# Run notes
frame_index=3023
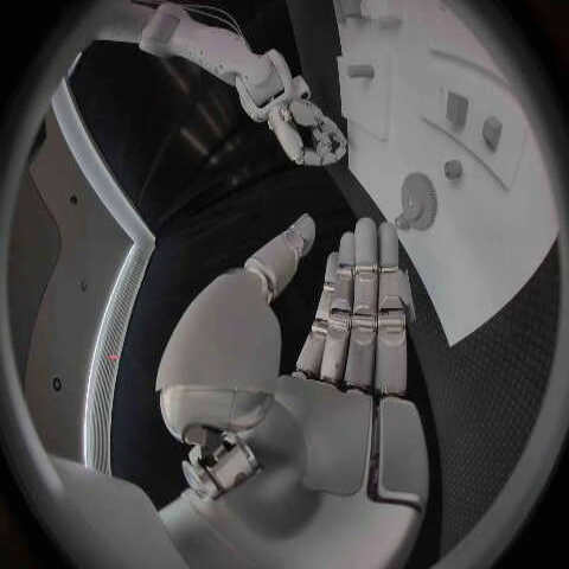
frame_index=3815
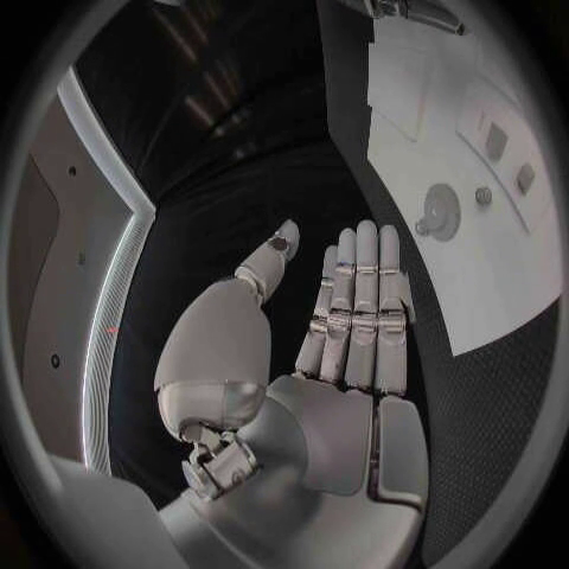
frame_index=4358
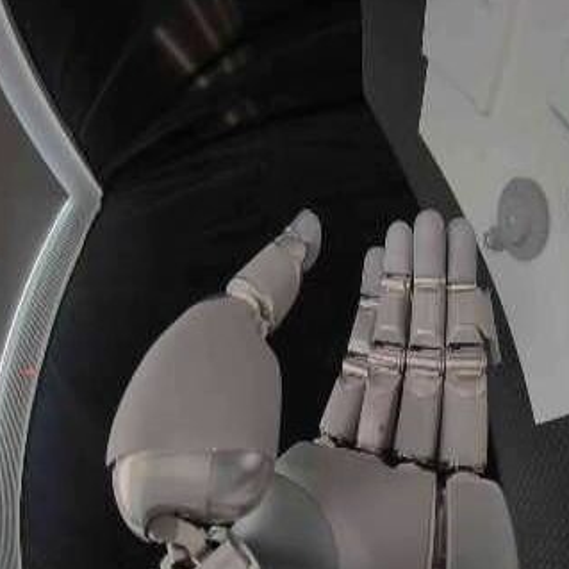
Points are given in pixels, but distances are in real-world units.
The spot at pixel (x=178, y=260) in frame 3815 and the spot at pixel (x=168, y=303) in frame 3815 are 268 millimetres apart.
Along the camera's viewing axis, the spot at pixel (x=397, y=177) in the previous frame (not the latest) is 213 millimetres out.
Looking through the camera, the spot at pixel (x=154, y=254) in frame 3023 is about 1357 millimetres away.
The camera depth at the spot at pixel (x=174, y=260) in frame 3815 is 1013 millimetres.
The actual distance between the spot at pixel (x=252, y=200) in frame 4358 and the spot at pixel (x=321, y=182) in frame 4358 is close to 307 millimetres.
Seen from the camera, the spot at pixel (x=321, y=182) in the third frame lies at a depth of 994 millimetres.
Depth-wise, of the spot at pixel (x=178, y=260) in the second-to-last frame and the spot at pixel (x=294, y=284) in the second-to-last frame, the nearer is the spot at pixel (x=294, y=284) in the second-to-last frame.
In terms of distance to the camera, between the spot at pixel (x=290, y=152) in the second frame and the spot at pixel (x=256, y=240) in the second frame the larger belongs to the spot at pixel (x=290, y=152) in the second frame.
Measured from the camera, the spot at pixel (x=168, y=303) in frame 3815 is 890 millimetres away.
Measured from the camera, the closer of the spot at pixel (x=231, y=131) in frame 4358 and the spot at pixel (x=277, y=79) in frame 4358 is the spot at pixel (x=277, y=79) in frame 4358.
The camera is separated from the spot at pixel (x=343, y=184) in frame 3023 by 397 millimetres.
